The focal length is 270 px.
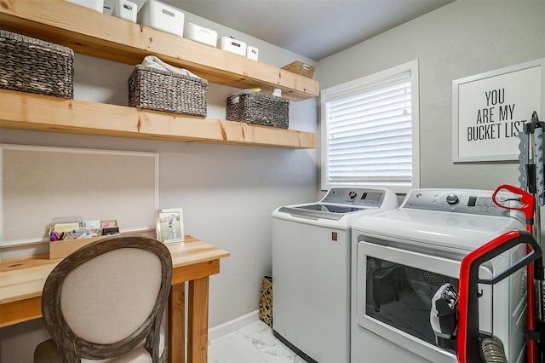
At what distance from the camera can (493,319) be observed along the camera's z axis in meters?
1.10

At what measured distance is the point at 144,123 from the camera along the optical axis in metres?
1.53

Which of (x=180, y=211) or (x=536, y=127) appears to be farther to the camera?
(x=180, y=211)

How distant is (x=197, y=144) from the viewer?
2098 millimetres

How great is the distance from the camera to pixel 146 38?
1.53m

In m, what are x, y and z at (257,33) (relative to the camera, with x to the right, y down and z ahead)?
(-0.13, -1.27, 2.37)

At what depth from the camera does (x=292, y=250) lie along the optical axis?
198cm

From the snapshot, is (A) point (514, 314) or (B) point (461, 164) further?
(B) point (461, 164)

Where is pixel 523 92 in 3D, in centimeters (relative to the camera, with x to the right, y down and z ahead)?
(150, -53, 164)

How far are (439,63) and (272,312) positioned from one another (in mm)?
2289

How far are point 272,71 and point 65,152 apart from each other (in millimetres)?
1460

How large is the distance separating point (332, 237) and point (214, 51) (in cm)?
140

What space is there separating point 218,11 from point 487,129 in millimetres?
2038

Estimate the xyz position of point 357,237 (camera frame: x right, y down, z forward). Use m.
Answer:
(0.49, 0.32, 1.60)

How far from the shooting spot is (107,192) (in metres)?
1.73

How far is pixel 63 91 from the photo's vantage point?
1.28 meters

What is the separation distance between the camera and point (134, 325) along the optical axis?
1.17 metres

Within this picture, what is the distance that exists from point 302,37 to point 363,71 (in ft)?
2.05

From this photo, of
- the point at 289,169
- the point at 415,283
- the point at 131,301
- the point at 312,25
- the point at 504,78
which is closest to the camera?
the point at 131,301

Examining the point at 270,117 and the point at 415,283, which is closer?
the point at 415,283

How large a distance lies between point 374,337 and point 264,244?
1.23 meters

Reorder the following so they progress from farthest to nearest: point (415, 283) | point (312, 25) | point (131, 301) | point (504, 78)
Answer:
point (312, 25) > point (504, 78) > point (415, 283) > point (131, 301)

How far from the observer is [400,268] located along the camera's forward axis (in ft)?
4.67
